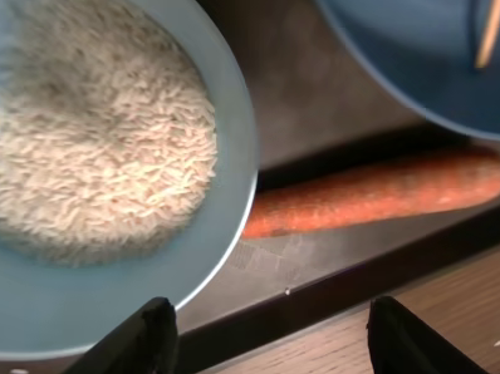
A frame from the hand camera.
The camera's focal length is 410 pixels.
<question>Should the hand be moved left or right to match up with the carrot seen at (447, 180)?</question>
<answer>Pretty sure it's right.</answer>
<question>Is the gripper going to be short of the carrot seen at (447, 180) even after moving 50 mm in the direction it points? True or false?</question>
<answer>true</answer>
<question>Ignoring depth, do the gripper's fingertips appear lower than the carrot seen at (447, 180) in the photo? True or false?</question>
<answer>True.</answer>
